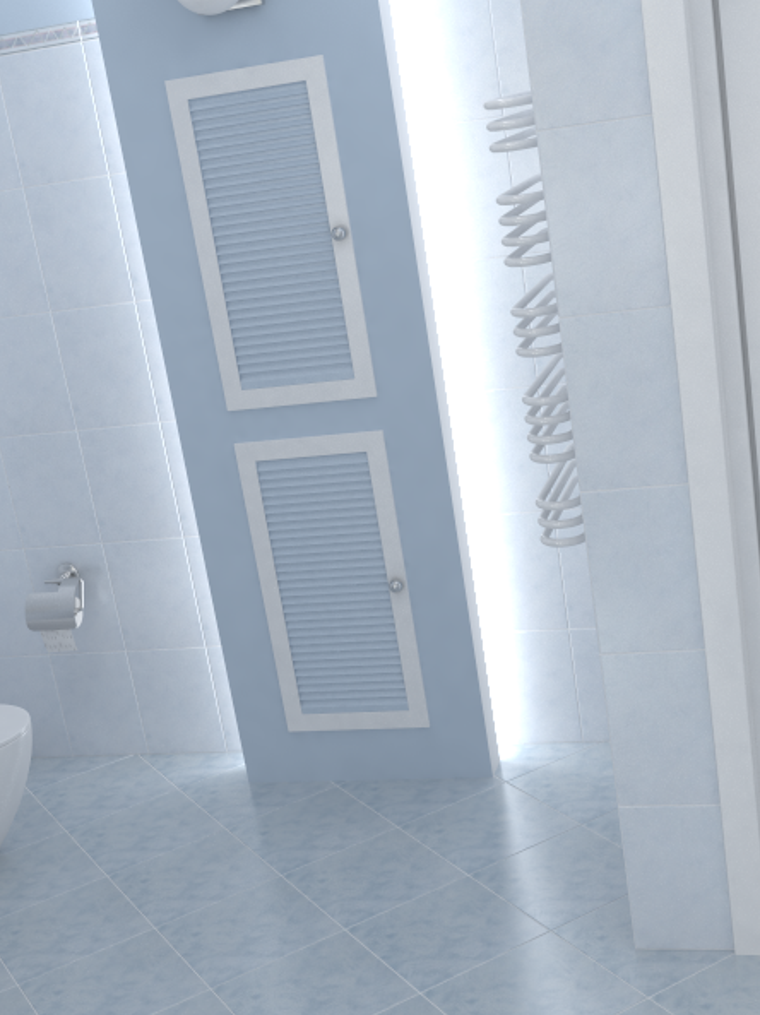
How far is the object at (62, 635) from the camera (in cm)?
433.5
